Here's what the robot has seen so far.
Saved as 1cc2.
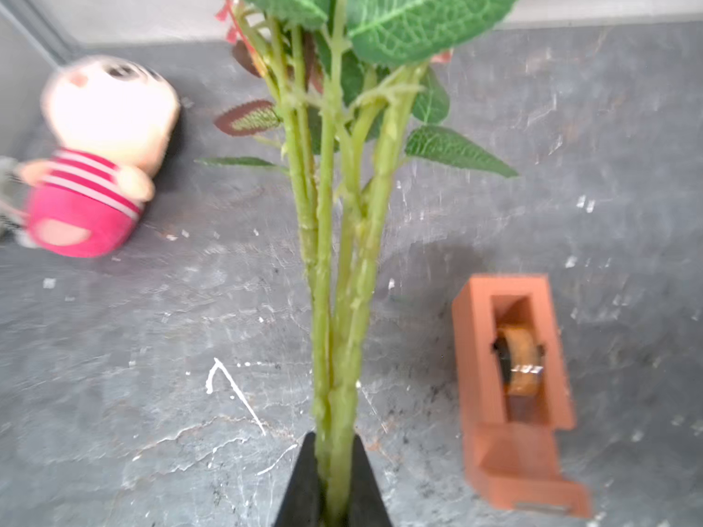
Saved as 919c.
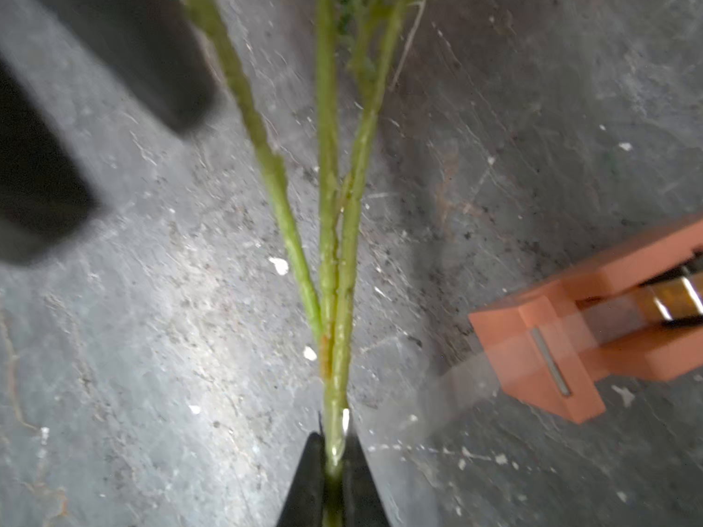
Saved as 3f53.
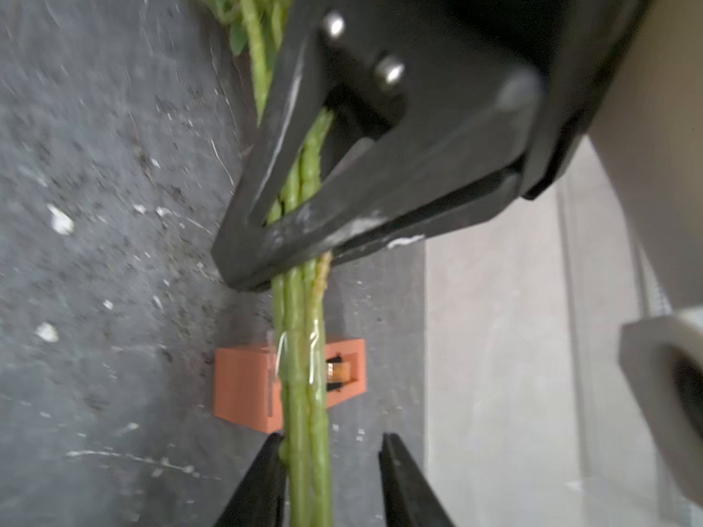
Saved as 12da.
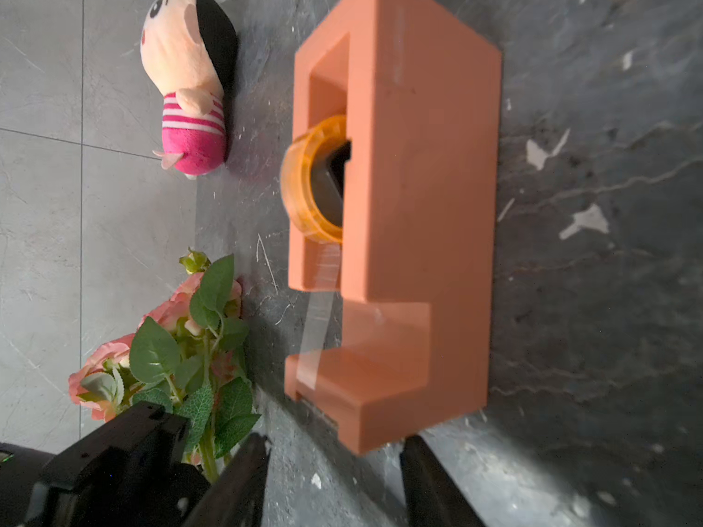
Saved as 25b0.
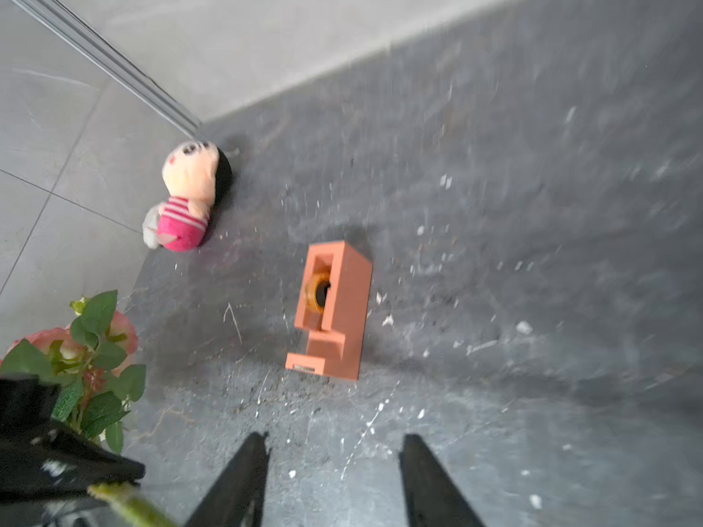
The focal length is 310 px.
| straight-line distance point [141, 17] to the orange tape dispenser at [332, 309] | 63.7 cm |
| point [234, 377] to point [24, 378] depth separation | 18.8 cm |
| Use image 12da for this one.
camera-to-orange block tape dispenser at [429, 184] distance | 8.7 cm |
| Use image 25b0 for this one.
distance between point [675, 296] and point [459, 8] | 37.3 cm |
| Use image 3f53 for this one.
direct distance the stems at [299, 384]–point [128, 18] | 22.6 cm |
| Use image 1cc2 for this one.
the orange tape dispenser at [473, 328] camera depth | 19.1 cm |
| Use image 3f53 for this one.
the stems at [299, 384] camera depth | 8.0 cm |
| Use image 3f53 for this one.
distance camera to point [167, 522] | 17.9 cm |
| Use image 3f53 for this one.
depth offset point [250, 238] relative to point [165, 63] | -11.8 cm |
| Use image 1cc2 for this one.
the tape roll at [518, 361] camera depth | 17.3 cm |
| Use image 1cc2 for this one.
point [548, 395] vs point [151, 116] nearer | Point [548, 395] |
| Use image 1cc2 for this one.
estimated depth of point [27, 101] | 44.4 cm |
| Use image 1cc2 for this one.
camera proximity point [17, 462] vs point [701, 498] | Point [701, 498] |
